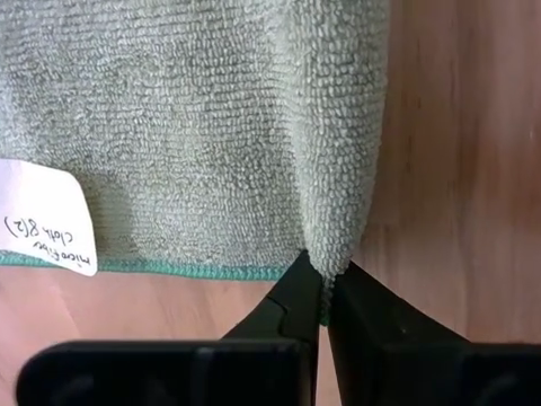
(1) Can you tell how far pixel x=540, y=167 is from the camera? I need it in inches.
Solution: Estimated at 3.3 in.
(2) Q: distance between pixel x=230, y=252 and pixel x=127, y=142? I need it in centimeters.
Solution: approx 4.5 cm
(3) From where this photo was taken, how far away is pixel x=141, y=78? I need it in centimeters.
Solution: That's 10.0 cm.
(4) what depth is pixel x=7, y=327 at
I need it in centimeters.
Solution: About 17.6 cm from the camera.
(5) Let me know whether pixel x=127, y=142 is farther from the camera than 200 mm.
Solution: no
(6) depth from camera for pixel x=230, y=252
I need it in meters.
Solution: It's about 0.118 m away.
